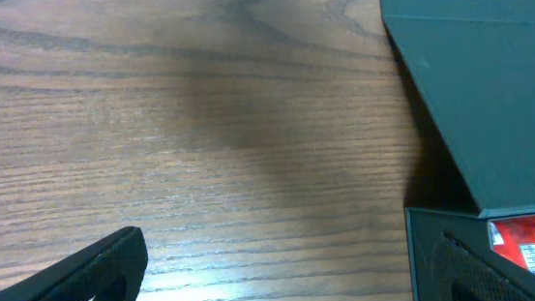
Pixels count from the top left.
Measure the sideways offset of the box @ (498, 59) from the jaws. Round it.

Right 19 cm.

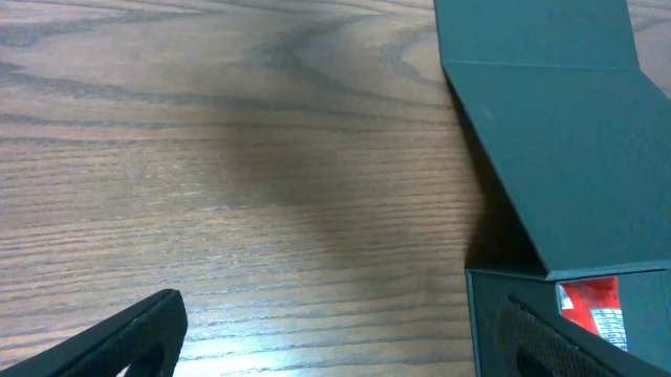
Measure the sideways offset of the box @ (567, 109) from the jaws. Round it.

Right 19 cm.

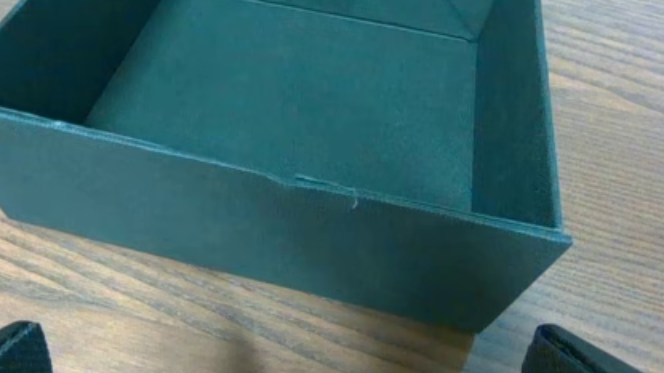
Measure the sideways offset of the box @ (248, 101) from the jaws. Round it.

Left 2 cm.

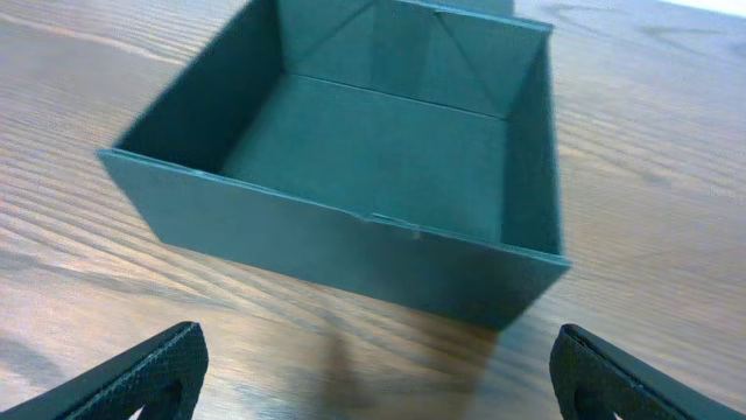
Measure the sideways offset of the box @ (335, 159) from the jaws. Round it.

Left 3 cm.

